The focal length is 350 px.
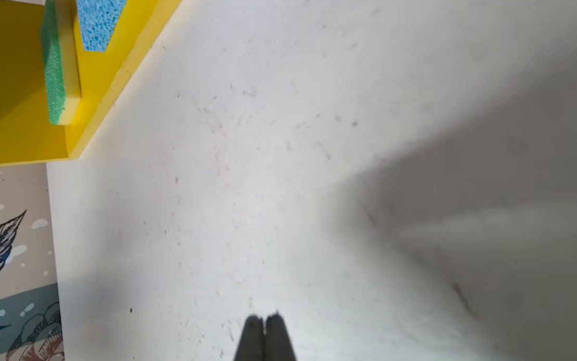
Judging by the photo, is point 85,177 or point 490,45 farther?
point 85,177

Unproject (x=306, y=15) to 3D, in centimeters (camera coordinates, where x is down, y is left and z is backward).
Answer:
(-5.5, -0.6, -12.0)

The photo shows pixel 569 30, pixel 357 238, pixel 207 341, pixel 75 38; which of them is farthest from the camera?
pixel 75 38

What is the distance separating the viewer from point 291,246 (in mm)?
140

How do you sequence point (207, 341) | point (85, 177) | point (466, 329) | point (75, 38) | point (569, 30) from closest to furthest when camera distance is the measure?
point (569, 30) → point (466, 329) → point (207, 341) → point (75, 38) → point (85, 177)

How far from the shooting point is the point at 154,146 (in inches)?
9.45

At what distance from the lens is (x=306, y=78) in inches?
4.86

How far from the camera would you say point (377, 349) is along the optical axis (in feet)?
0.379

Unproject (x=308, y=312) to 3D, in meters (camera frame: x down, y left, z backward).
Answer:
(0.044, -0.007, -0.138)

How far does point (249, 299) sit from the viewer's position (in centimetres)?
16.8

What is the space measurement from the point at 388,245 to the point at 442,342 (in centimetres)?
2.5

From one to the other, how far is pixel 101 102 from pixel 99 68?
28mm

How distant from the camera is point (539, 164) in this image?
0.261ft

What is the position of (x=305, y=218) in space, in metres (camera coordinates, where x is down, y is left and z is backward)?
(0.012, -0.006, -0.132)

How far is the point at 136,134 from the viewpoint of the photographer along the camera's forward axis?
10.34 inches

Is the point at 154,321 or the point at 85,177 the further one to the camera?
the point at 85,177

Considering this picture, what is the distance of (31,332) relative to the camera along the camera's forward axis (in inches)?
25.99

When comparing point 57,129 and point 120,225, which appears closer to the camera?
point 120,225

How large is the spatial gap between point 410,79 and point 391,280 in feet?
0.176

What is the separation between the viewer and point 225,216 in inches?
6.95

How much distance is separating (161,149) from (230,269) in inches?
3.85

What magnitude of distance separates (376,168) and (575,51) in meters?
0.052

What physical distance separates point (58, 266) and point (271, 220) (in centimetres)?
62.0
